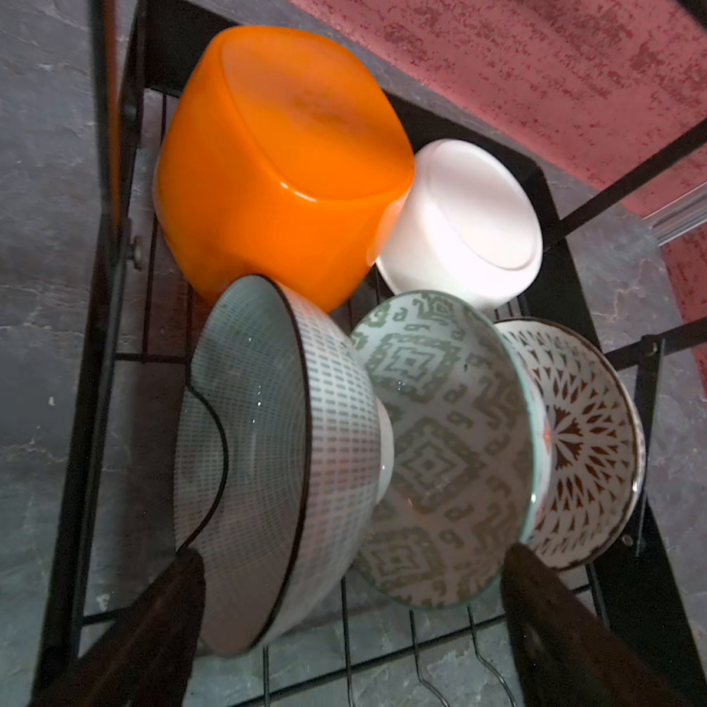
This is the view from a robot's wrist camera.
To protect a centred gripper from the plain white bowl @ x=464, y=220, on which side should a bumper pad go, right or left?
Right
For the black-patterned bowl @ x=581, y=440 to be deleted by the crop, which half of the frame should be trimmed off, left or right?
Right
